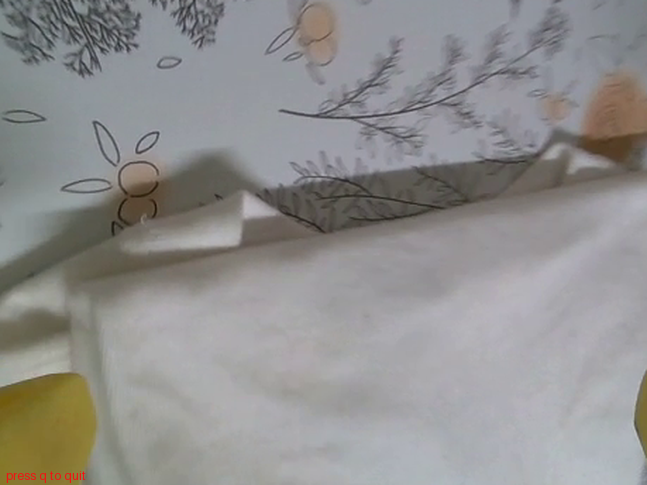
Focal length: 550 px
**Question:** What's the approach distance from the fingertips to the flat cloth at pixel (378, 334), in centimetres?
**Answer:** 5.9

